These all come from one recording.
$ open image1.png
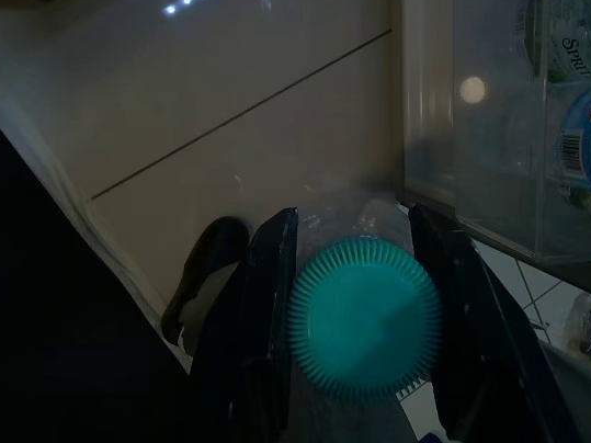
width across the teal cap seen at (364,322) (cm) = 2.7
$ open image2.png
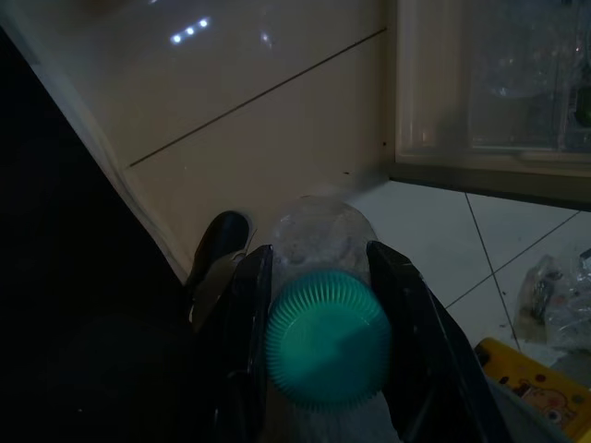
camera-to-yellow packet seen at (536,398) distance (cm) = 72.5
